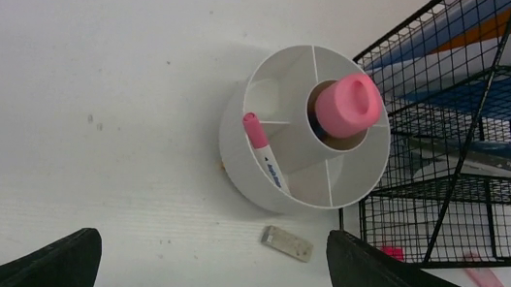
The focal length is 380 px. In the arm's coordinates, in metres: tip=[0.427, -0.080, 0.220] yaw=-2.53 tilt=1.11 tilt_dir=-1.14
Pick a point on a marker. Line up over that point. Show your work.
Marker: pixel (254, 128)
Where the gripper would land: (141, 253)
Gap right in the picture ≈ 0.069 m
Gap up in the picture ≈ 0.093 m
Picture right, in the arm's axes = (cos(yaw), sin(yaw)) = (cos(-2.53), sin(-2.53)) = (-0.819, -0.574)
Picture up, in the arm's axes = (-sin(yaw), cos(yaw)) = (0.574, -0.819)
Move = gap right × picture right + gap up × picture up = 0.069 × (-0.819, -0.574) + 0.093 × (0.574, -0.819) = (-0.003, -0.116) m
New position = tip + move = (0.427, -0.080) + (-0.003, -0.116) = (0.424, -0.196) m
Distance to move = √((-0.003)² + (-0.116)²) = 0.116 m
Already lined up (within 0.02 m)? 0.116 ≥ 0.02, so no
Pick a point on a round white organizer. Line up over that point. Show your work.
Round white organizer: pixel (327, 178)
Where the gripper would land: (141, 253)
Gap right in the picture ≈ 0.140 m
Gap up in the picture ≈ 0.061 m
Picture right, in the arm's axes = (cos(yaw), sin(yaw)) = (cos(-2.53), sin(-2.53)) = (-0.819, -0.574)
Picture up, in the arm's axes = (-sin(yaw), cos(yaw)) = (0.574, -0.819)
Move = gap right × picture right + gap up × picture up = 0.140 × (-0.819, -0.574) + 0.061 × (0.574, -0.819) = (-0.080, -0.130) m
New position = tip + move = (0.427, -0.080) + (-0.080, -0.130) = (0.347, -0.210) m
Distance to move = √((-0.080)² + (-0.130)²) = 0.153 m
Already lined up (within 0.02 m)? 0.153 ≥ 0.02, so no
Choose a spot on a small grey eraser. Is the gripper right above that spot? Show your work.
Small grey eraser: pixel (275, 238)
Where the gripper would land: (141, 253)
Gap right in the picture ≈ 0.134 m
Gap up in the picture ≈ 0.017 m
Picture right, in the arm's axes = (cos(yaw), sin(yaw)) = (cos(-2.53), sin(-2.53)) = (-0.819, -0.574)
Picture up, in the arm's axes = (-sin(yaw), cos(yaw)) = (0.574, -0.819)
Move = gap right × picture right + gap up × picture up = 0.134 × (-0.819, -0.574) + 0.017 × (0.574, -0.819) = (-0.100, -0.091) m
New position = tip + move = (0.427, -0.080) + (-0.100, -0.091) = (0.327, -0.171) m
Distance to move = √((-0.100)² + (-0.091)²) = 0.135 m
Lined up (within 0.02 m)? 0.135 ≥ 0.02, so no
